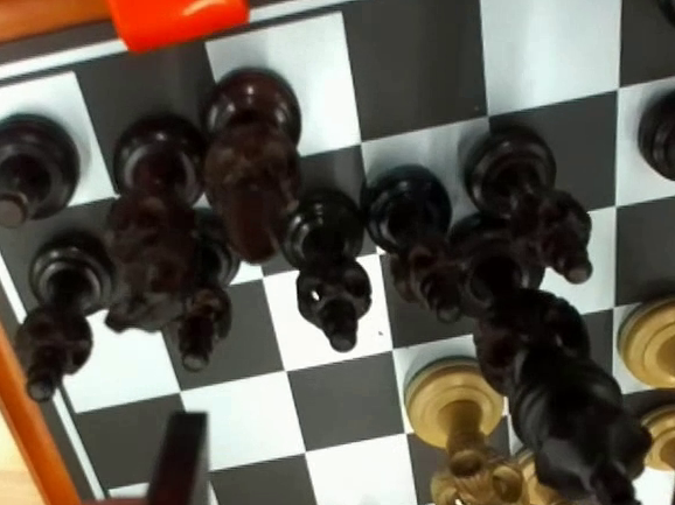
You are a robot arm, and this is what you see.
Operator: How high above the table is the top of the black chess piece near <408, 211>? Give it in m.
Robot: 0.083m
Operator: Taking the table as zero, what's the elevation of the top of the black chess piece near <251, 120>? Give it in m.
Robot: 0.102m
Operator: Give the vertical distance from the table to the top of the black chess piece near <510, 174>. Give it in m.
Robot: 0.079m
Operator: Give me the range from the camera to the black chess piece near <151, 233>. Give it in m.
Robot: 0.213m
